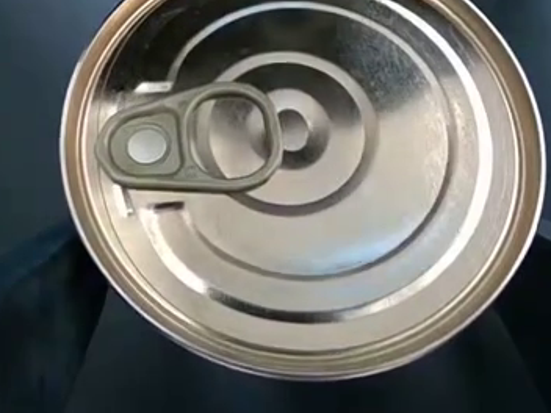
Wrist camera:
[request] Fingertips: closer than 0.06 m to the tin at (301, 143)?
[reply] yes
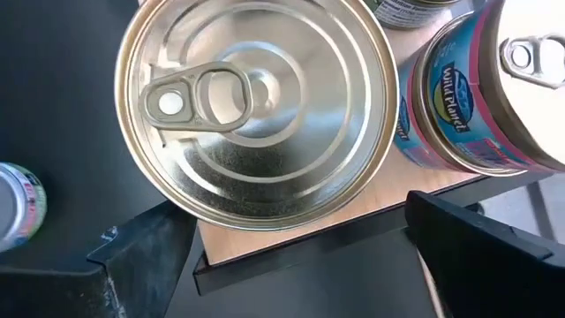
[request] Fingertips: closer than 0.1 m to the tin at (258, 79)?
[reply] yes
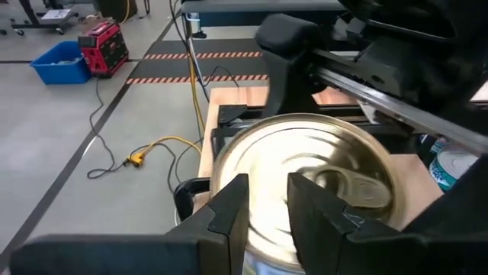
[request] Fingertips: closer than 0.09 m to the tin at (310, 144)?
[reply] yes
